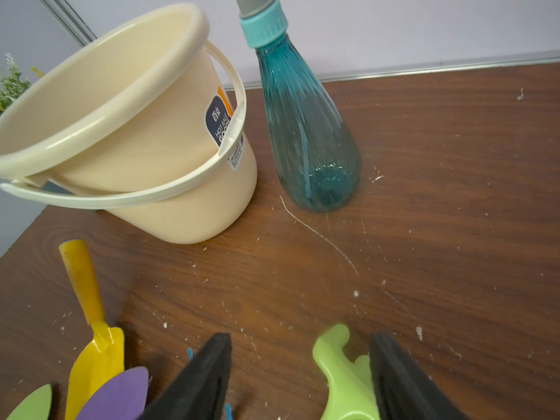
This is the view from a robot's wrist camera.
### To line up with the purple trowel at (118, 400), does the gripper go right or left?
left

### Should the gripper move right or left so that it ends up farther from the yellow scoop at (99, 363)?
right

